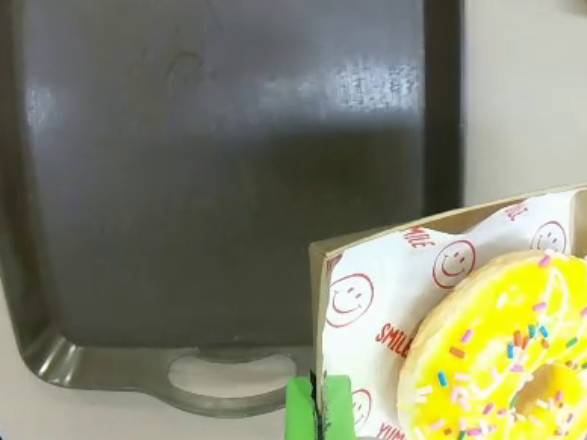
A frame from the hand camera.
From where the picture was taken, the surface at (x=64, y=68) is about 30.8 centimeters away.
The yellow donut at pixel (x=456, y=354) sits 15.1 centimeters from the camera.
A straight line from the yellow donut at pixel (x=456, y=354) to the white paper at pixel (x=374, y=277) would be 3.4 centimeters long.
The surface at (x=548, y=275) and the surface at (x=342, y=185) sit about 18.0 centimeters from each other.
